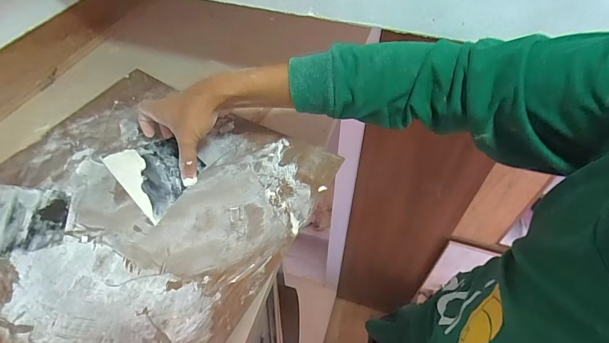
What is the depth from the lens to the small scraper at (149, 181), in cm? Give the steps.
Opposite edges: (103, 157), (157, 223)
Real size parallel to the image plane ≈ 11.5 cm
Apparent size = √((157 - 103)² + (223 - 157)²) = 85 px
Focal length ≈ 360 px
Depth = focal length × real size / apparent size = 360 × 11.5 / 85 = 48.7 cm
